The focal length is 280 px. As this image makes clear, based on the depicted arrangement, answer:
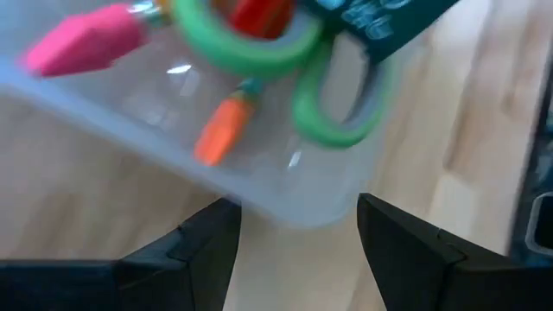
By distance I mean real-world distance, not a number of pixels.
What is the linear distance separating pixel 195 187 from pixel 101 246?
3.6 centimetres

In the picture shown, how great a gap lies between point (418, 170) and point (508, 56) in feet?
0.427

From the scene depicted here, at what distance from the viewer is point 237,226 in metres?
0.097

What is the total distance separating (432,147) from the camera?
16.9cm

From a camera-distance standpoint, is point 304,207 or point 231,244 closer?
point 231,244

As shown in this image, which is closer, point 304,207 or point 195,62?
point 195,62

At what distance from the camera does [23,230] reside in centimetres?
8.3

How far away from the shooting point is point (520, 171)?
0.216 meters

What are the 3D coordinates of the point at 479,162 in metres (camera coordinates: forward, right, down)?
(0.191, 0.139, 0.003)

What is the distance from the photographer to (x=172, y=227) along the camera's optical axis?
0.102 m

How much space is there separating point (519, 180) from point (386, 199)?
14.2cm

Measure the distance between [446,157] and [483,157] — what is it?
42 mm

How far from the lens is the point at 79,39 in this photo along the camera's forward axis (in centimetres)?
6.4

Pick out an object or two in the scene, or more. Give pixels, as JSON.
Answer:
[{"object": "orange pen", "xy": [223, 131]}]

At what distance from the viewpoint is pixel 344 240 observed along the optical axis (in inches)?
5.54

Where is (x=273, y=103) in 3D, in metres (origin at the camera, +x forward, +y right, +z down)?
(0.119, -0.002, -0.023)

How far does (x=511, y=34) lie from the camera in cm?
21.0
